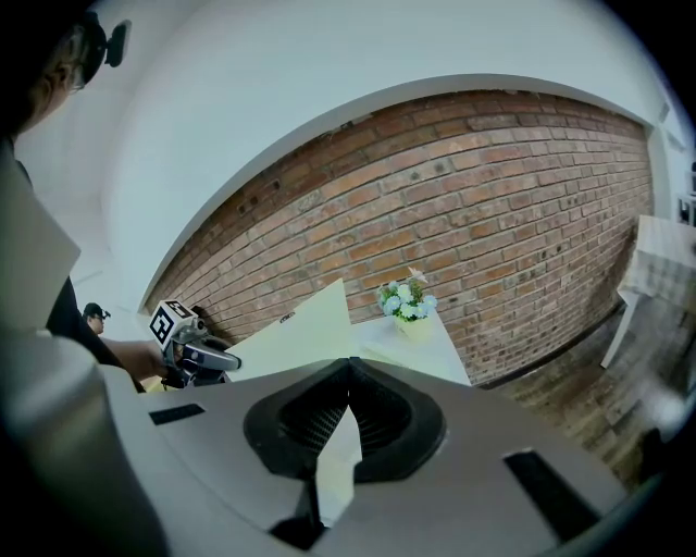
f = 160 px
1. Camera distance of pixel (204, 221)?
Approximately 25.4 inches
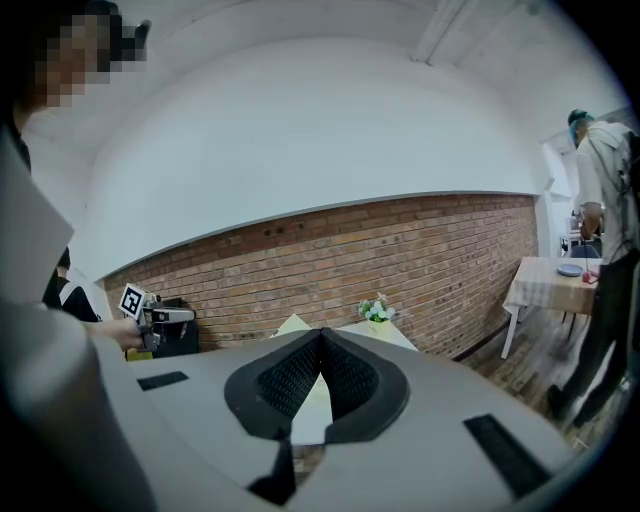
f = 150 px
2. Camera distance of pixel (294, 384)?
Approximately 2.8 inches
